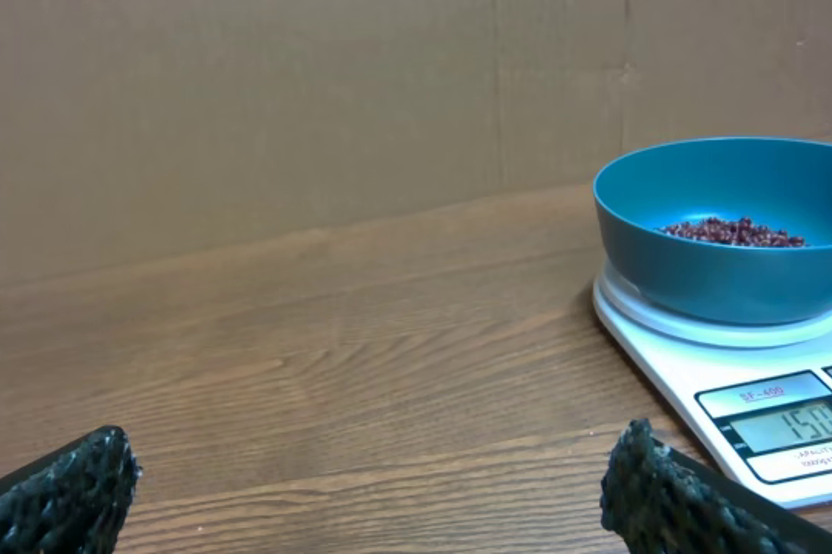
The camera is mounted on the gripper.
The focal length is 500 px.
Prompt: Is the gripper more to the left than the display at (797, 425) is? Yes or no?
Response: yes

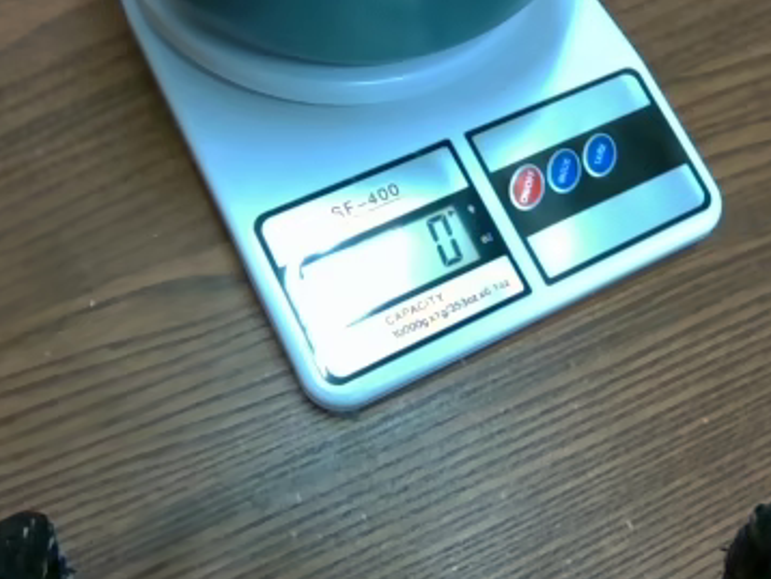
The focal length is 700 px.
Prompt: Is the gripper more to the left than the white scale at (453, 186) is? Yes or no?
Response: yes

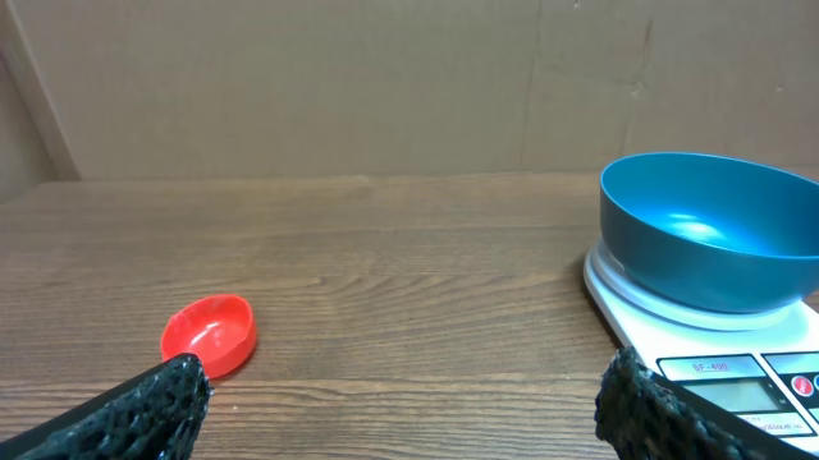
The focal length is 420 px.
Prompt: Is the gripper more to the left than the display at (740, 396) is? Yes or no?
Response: yes

